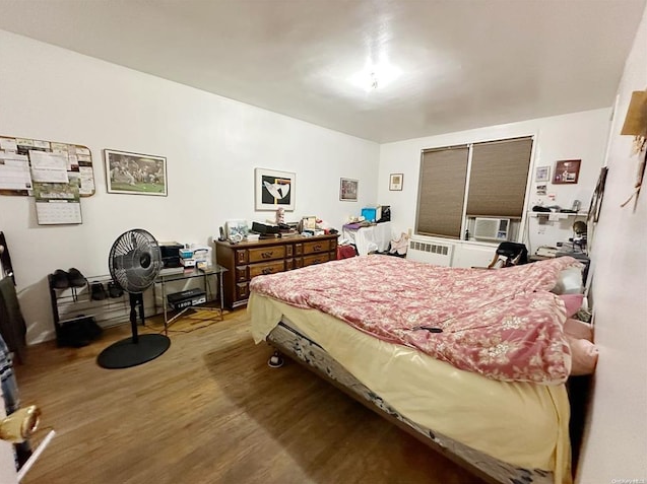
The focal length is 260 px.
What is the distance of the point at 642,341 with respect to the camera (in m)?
0.60

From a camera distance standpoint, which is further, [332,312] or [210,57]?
[210,57]

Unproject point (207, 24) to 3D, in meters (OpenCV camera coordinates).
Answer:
(-0.83, -1.55, 1.83)

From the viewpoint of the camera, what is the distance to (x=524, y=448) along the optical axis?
921 mm

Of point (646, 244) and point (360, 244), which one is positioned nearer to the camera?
point (646, 244)

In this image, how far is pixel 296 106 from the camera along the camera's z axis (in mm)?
3314

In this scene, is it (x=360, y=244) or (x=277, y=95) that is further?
(x=360, y=244)

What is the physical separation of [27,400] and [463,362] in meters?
2.60

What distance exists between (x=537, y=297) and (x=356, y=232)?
3.45 m

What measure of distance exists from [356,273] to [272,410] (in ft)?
4.17

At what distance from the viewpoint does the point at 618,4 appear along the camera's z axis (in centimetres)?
149

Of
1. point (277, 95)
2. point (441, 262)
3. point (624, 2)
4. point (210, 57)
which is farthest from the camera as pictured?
point (441, 262)

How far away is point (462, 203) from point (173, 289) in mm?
4426

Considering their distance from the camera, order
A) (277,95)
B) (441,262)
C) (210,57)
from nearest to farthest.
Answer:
(210,57) < (277,95) < (441,262)

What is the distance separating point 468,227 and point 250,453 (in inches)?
167

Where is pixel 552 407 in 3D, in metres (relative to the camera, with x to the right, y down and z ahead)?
(0.82, 0.59, 0.93)

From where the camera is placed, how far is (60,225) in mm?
2309

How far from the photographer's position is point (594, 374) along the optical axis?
107 cm

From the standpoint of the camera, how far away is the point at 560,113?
128 inches

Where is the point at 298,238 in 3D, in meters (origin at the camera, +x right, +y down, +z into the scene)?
(-0.36, -0.05, 3.62)

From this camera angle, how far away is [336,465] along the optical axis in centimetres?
130

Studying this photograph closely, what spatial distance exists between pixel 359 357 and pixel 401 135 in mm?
4229

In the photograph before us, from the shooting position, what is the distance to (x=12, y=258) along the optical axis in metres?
2.15
